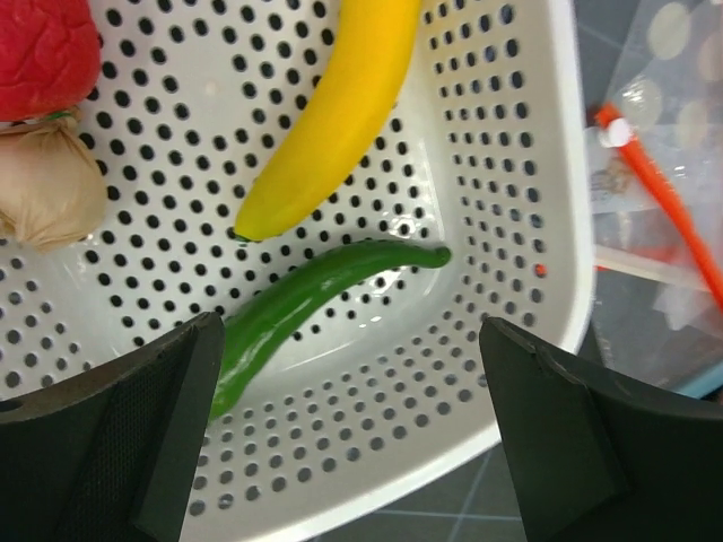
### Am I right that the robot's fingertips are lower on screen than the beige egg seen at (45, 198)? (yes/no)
yes

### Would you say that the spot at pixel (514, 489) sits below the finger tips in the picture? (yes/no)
yes

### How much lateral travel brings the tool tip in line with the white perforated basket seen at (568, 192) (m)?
0.084 right

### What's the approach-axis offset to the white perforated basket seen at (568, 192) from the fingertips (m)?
0.051

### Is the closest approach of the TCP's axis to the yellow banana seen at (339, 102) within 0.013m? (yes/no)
no

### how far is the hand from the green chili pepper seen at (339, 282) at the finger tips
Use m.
0.067

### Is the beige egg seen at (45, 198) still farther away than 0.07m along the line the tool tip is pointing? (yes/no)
no

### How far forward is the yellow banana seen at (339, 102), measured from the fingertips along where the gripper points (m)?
0.089

